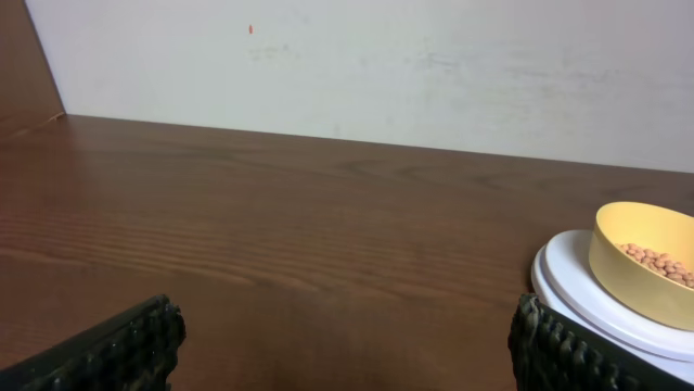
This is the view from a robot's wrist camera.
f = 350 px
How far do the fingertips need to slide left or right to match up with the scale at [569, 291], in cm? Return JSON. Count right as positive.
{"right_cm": 17.7}

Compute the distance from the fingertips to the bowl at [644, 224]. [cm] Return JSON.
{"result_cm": 35.5}

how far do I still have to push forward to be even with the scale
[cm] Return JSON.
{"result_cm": 14.9}

